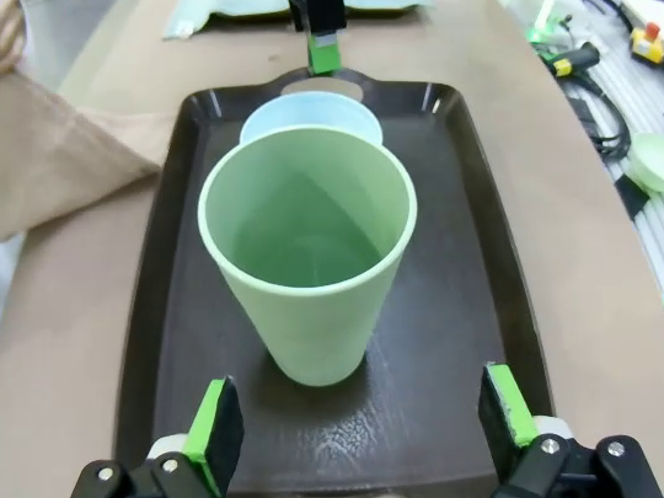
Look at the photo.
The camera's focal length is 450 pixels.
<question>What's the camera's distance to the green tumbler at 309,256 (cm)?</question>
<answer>Approximately 27.2 centimetres.</answer>
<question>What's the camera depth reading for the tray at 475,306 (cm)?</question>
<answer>Approximately 32.3 centimetres.</answer>
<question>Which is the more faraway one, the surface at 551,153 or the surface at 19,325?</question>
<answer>The surface at 551,153.</answer>
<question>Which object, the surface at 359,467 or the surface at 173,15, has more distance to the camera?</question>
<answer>The surface at 173,15.</answer>
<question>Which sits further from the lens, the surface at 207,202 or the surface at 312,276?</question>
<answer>The surface at 312,276.</answer>
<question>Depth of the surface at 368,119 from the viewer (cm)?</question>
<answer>Approximately 35.2 centimetres.</answer>
